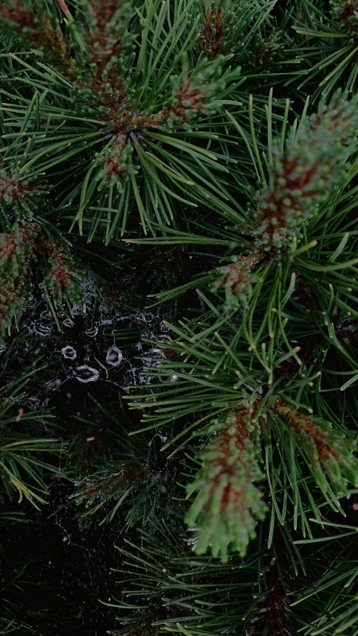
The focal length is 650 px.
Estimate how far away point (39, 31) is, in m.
0.23
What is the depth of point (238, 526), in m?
0.20
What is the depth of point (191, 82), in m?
0.23
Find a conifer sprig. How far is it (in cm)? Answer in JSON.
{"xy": [227, 488], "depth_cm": 21.4}
